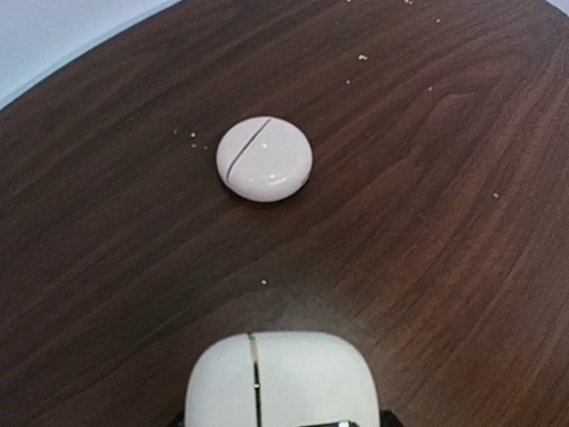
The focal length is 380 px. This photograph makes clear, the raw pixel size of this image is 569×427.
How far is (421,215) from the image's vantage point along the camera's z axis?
0.20 metres

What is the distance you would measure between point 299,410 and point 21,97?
300 millimetres

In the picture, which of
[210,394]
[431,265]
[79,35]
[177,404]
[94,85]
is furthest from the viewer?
[79,35]

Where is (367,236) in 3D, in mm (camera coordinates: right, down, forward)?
(43, 12, 196)

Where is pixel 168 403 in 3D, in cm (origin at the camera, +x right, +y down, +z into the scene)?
(-5.2, 8.5, 15.3)

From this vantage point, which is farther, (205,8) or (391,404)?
(205,8)

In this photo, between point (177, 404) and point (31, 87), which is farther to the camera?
point (31, 87)

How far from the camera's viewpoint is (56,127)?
22.7 centimetres

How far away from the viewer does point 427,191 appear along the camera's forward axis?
0.693ft

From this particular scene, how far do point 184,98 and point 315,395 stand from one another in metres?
0.21

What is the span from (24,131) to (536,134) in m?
0.37

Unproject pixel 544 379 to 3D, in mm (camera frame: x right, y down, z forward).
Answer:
(139, 87, 160)

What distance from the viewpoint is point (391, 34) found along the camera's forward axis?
0.28 meters

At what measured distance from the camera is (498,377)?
0.529 ft

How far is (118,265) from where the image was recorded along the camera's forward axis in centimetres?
18.3

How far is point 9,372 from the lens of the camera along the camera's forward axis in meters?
0.15

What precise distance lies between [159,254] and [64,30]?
22.2 centimetres

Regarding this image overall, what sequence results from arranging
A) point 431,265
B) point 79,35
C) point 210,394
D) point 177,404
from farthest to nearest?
point 79,35 > point 431,265 > point 177,404 > point 210,394

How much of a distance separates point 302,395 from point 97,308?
0.14 metres

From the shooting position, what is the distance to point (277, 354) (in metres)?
0.08

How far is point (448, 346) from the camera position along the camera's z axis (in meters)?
0.17

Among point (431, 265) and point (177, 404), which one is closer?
point (177, 404)

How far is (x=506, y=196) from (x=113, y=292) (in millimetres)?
232
